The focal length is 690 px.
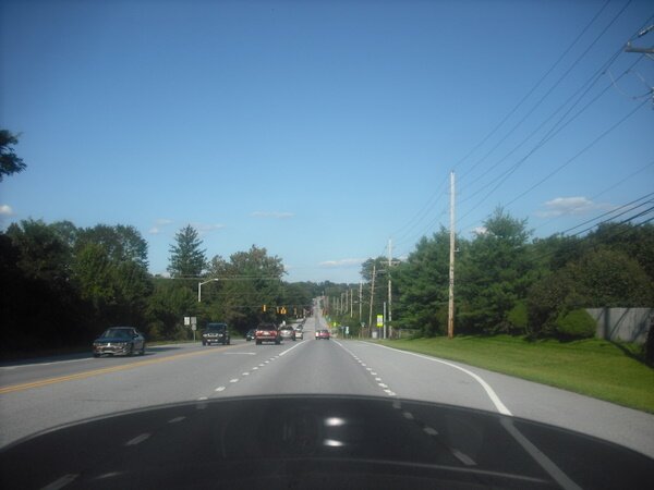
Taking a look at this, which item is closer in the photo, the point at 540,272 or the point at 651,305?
the point at 651,305

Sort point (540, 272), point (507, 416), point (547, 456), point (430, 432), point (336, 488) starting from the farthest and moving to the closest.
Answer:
point (540, 272) > point (507, 416) > point (430, 432) > point (547, 456) > point (336, 488)

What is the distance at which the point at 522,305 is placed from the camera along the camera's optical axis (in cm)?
5241

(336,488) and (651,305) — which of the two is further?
(651,305)

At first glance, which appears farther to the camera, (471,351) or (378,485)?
(471,351)

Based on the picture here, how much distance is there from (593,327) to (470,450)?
112 ft

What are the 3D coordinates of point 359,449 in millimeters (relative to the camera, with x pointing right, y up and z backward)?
(440, -2798, -9461)

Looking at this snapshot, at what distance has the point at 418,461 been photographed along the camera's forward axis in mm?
8766

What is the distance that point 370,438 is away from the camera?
1034cm

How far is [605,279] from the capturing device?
45.0m

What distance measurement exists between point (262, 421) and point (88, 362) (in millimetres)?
20942

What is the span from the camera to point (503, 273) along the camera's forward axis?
57.3 m

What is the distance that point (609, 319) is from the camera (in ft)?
130

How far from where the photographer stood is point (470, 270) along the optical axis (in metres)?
59.7

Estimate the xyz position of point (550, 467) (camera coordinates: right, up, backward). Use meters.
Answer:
(2.73, -2.72, -8.43)

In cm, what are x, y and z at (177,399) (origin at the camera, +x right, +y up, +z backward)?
(-332, -341, -1529)

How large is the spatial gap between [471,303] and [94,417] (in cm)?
5037

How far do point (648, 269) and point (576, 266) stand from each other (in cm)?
1513

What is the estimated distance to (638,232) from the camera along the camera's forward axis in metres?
72.2

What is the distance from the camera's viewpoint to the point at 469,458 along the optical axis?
29.4 ft

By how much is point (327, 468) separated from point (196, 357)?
88.1ft

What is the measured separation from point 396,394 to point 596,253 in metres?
35.6

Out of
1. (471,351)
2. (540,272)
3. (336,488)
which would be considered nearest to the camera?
(336,488)
